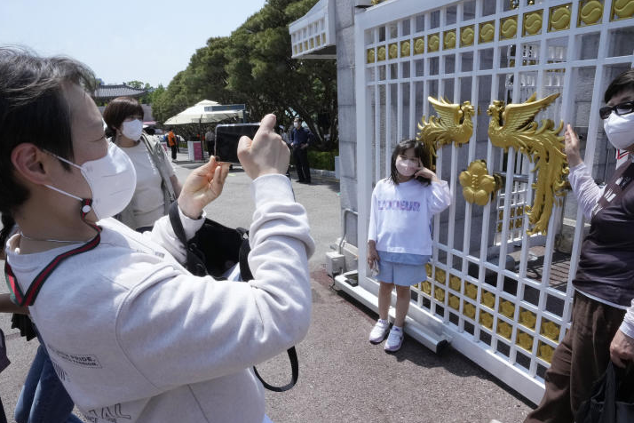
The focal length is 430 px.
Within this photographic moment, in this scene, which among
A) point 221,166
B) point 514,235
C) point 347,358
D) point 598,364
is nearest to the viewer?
point 221,166

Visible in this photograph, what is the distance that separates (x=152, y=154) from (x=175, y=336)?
7.98 ft

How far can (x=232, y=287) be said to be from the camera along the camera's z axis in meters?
0.87

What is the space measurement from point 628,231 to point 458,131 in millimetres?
1354

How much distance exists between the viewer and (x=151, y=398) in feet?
3.28

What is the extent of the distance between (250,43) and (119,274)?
16468 mm

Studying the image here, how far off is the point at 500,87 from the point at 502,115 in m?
2.40

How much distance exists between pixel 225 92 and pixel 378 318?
20967 millimetres

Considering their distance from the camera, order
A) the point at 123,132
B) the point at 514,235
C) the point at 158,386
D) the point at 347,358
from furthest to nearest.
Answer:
the point at 514,235 → the point at 347,358 → the point at 123,132 → the point at 158,386

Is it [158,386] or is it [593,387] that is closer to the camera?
[158,386]

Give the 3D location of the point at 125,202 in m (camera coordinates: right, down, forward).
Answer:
(-0.54, -0.02, 1.23)

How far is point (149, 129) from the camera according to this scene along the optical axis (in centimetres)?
303

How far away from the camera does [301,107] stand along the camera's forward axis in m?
16.6

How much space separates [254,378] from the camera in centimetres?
123

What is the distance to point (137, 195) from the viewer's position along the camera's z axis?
290 cm

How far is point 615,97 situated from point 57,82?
198 cm

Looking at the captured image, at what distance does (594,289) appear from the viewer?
1.83m

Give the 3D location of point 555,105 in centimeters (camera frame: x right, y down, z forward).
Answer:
(299, -132, 531)

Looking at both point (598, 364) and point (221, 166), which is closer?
point (221, 166)

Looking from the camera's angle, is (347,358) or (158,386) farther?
(347,358)

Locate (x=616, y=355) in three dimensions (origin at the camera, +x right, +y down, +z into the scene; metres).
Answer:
(1.21, 0.58, 1.65)

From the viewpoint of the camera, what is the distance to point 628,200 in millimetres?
1666

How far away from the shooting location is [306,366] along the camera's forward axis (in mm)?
3249
